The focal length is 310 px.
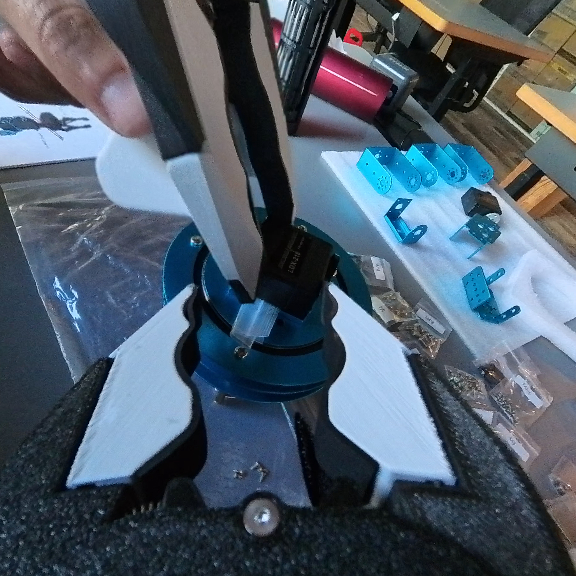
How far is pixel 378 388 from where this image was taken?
0.262ft

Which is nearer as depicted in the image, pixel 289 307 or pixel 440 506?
pixel 440 506

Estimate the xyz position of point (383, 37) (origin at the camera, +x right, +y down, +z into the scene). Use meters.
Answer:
(0.857, -2.270, 3.217)

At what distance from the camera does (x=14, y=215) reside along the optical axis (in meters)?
0.23

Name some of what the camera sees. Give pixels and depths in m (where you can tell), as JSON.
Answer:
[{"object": "white foam sheet", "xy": [559, 308]}, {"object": "clear plastic sheet", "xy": [94, 247]}, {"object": "pink cylinder", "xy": [336, 77], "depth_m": 0.498}, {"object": "printed paper", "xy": [25, 126], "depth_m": 0.288}, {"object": "servo", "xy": [300, 267], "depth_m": 0.153}]

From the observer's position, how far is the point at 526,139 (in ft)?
11.66

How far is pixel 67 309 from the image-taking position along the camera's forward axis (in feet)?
0.66

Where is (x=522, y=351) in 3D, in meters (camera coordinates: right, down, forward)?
(0.225, 0.064, 0.316)

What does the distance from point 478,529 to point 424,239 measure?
0.37m

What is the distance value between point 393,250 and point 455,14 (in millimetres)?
1539

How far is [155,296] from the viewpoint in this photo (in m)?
0.23

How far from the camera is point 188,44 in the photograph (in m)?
0.09

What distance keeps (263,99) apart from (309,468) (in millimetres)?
202

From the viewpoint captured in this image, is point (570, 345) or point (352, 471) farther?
point (570, 345)

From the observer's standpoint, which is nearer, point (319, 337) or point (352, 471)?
point (352, 471)

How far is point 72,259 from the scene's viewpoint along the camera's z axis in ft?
0.73

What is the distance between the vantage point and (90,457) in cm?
5.9

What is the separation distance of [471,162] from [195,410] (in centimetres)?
59.6
